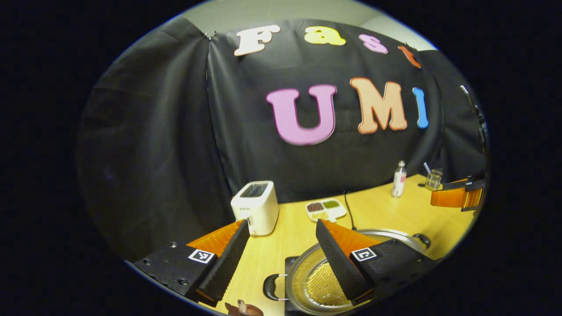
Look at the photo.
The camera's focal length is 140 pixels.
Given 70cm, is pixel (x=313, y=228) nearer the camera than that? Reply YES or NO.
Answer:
YES.
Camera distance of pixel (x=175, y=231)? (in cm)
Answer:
30.5
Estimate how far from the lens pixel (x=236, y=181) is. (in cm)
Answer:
68.3
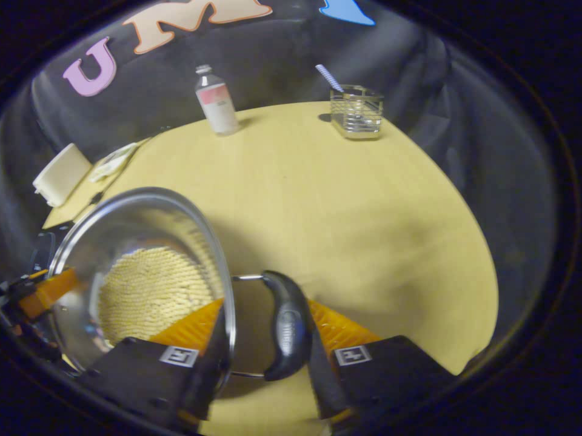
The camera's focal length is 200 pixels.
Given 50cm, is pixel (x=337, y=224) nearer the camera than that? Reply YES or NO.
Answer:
YES.
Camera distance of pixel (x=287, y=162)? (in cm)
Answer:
28.5
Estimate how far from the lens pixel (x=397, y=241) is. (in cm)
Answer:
19.0
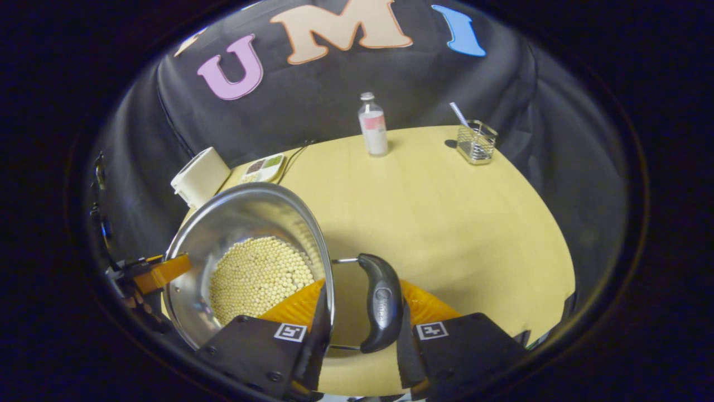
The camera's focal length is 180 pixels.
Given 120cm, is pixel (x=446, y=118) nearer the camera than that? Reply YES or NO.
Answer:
YES.
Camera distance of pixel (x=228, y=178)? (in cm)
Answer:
57.8
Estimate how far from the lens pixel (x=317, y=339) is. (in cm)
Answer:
6.3
